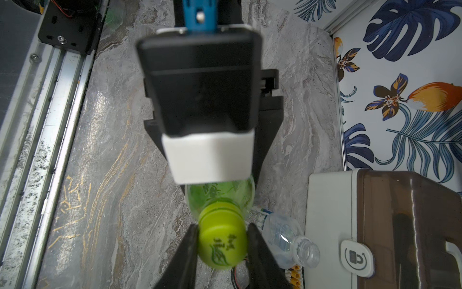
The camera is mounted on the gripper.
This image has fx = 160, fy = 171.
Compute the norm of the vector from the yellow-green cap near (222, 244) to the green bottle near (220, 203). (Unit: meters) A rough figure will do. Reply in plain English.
Close to 0.02 m.
